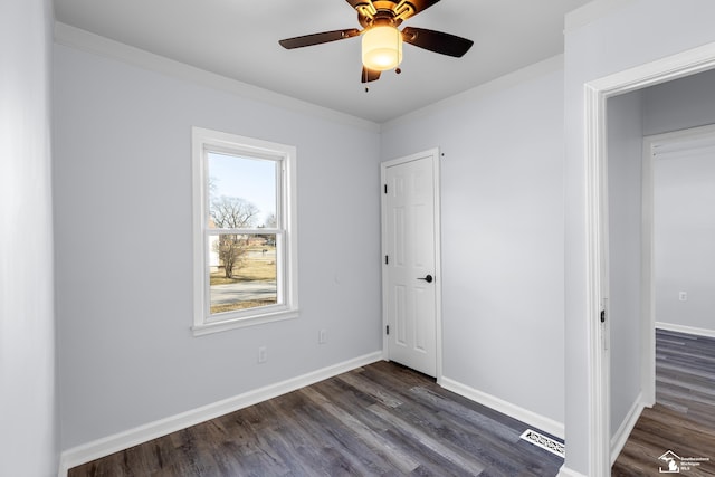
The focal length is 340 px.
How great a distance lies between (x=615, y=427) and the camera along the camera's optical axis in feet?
7.46

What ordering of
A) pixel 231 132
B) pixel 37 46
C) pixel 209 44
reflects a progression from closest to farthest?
1. pixel 37 46
2. pixel 209 44
3. pixel 231 132

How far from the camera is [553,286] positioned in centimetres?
246

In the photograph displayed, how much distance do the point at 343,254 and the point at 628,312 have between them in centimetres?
240

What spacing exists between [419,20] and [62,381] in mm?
3035

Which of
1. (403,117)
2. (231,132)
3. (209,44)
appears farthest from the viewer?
(403,117)

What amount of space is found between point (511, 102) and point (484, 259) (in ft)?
4.21

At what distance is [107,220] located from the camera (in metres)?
2.22

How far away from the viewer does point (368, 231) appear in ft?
12.2

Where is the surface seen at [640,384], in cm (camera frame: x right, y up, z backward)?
(234, -121, -280)

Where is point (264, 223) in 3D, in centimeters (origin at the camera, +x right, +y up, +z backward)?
(-84, 13, -307)

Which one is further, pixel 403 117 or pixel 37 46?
pixel 403 117

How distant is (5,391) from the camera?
1.86ft

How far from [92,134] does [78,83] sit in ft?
1.03

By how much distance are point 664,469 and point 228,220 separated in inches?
135

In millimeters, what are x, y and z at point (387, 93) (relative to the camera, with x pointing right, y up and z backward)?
(262, 1286, -3006)

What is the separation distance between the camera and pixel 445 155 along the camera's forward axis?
318 cm

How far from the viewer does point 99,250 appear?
2.19 metres

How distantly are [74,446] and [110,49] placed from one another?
2523 millimetres

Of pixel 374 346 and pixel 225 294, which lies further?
pixel 374 346

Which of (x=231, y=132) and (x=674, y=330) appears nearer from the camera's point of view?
(x=231, y=132)

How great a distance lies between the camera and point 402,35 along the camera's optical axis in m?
1.63

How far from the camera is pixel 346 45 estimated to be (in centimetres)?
225
